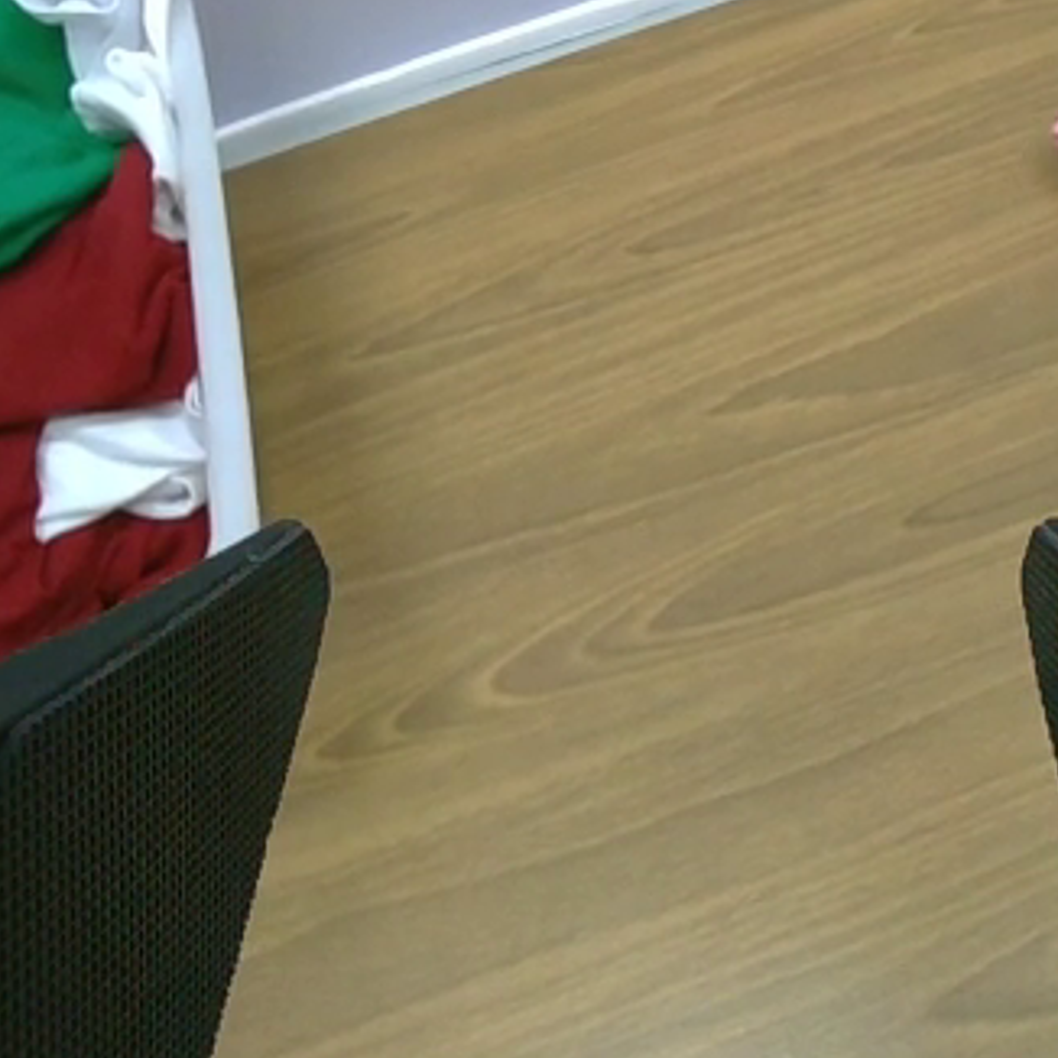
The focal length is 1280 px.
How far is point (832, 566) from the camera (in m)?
0.439
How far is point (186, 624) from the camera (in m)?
0.113
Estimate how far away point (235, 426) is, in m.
0.380
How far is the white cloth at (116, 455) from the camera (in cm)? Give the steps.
Actual size ≈ 3.6 cm
Opposite edges: (109, 412), (126, 511)
Apparent size = √((126 - 109)² + (511 - 412)²) = 100 px
Depth = focal length × actual size / apparent size = 1280 × 3.6 / 100 = 46.1 cm
